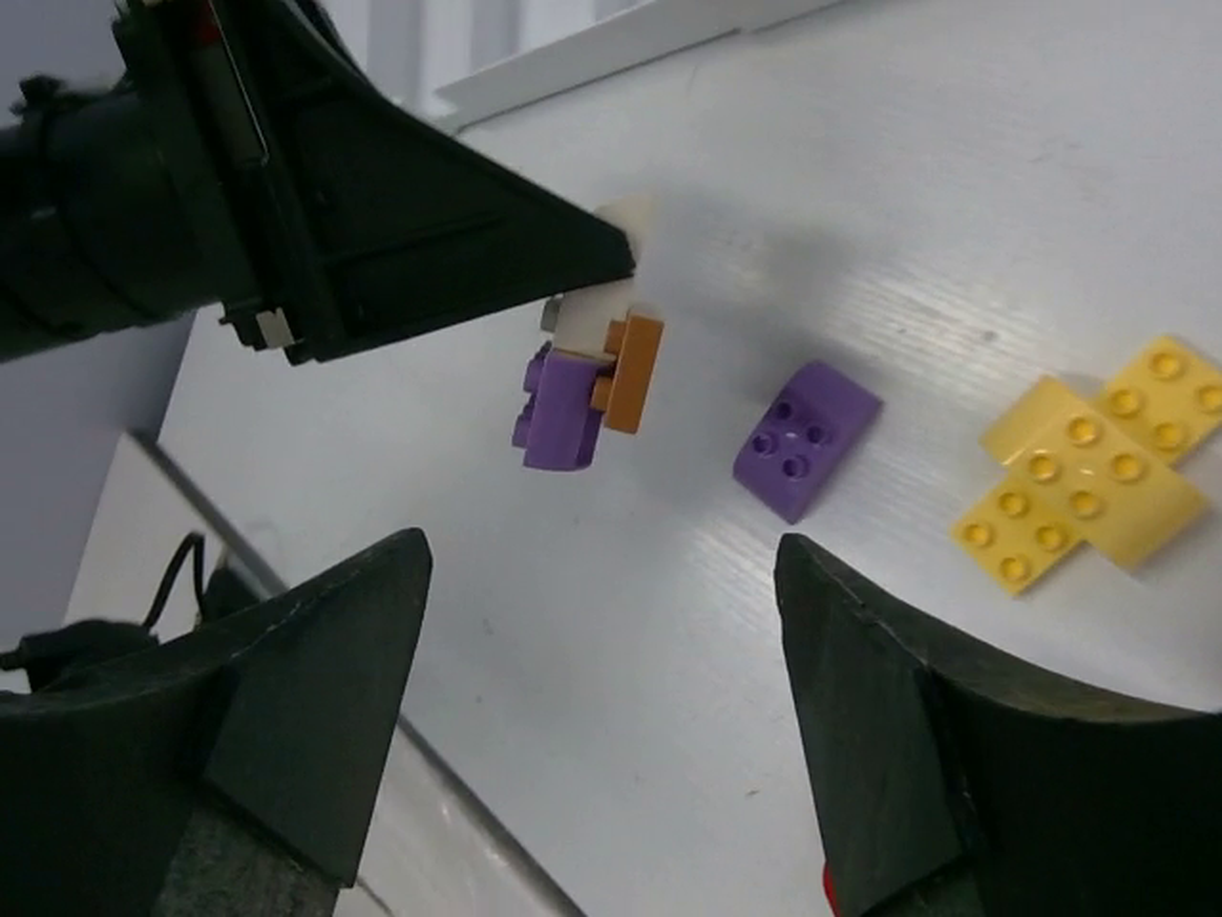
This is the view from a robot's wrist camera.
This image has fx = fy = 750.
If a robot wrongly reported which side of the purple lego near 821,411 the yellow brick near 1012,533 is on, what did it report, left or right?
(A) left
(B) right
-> (A) left
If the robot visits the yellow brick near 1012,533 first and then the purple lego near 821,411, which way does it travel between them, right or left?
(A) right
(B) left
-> (B) left
